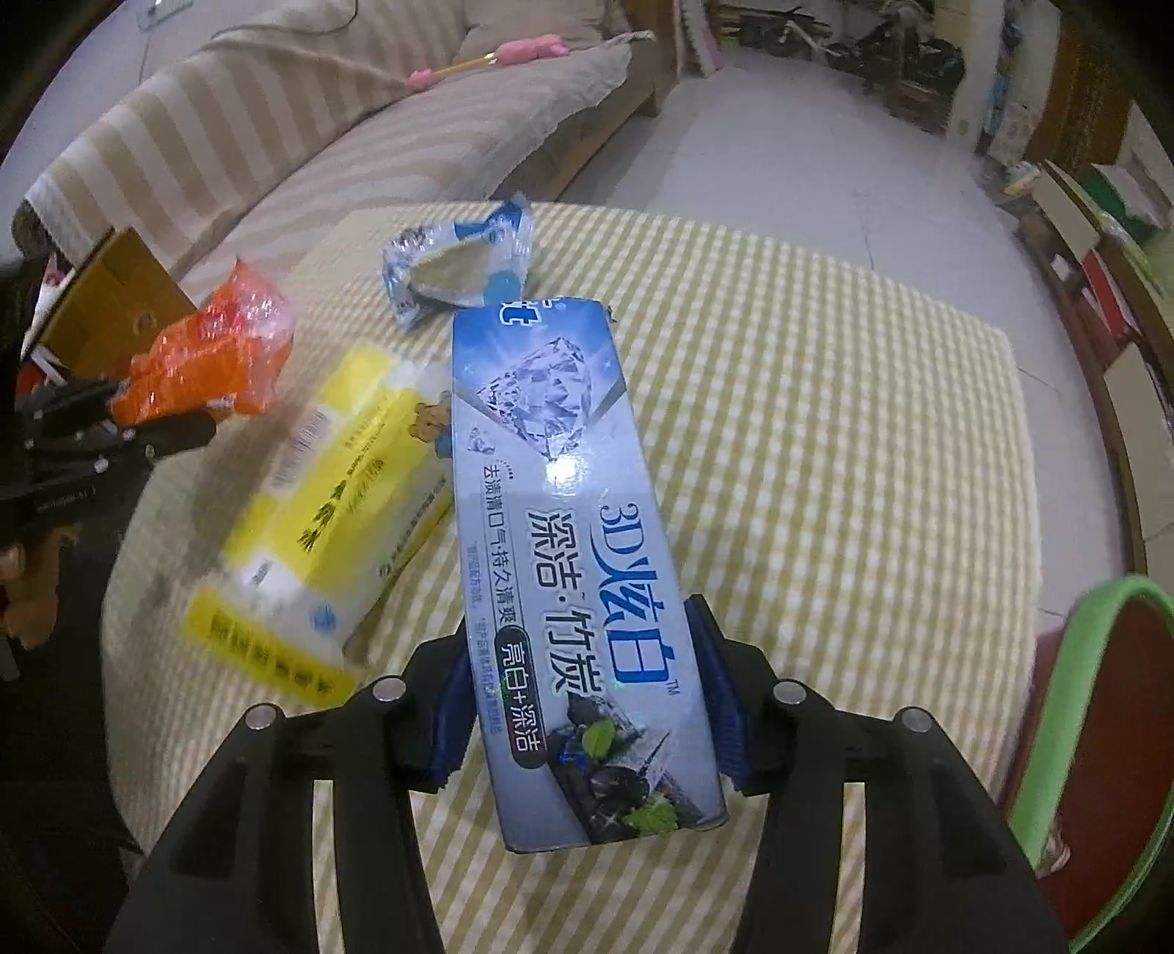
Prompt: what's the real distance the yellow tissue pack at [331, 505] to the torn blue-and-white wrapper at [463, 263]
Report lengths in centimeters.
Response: 14.6 cm.

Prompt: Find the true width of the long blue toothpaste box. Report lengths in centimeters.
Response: 4.4 cm.

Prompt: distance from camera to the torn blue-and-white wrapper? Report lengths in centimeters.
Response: 21.3 cm.

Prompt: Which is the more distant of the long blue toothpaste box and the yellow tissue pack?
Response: The yellow tissue pack.

